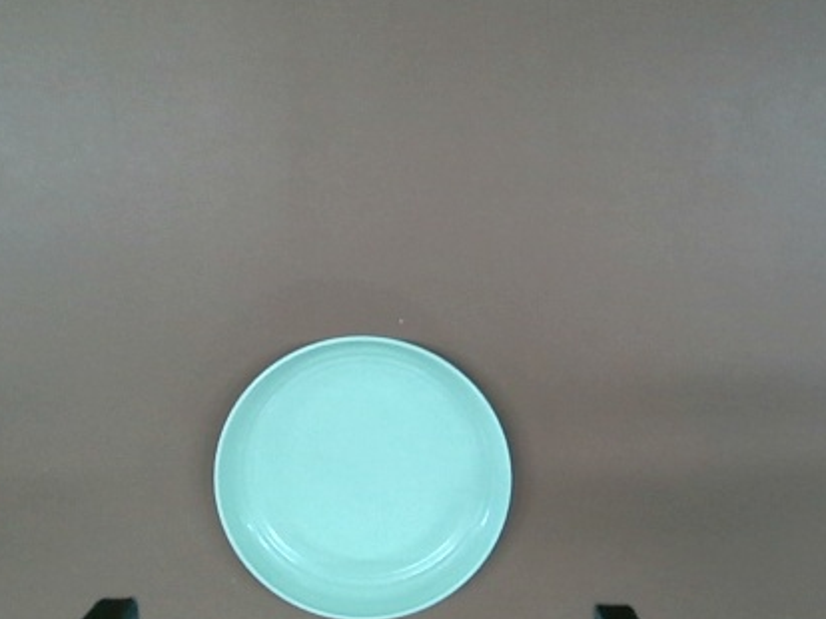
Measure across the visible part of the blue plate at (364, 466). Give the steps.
Physical size ≈ 19.7 cm
Edge pixels: (216, 478), (509, 478)
Apparent size = 509 - 216 = 293 px
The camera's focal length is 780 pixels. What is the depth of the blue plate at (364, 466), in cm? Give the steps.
Depth = focal length · physical size / apparent size = 780 · 19.7 / 293 = 52.4 cm
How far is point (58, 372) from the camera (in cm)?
52.8
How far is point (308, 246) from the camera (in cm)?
51.8
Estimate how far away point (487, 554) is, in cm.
52.6
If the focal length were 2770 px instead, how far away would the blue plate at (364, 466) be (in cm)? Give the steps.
Depth = focal length · physical size / apparent size = 2770 · 19.7 / 293 = 186.2 cm
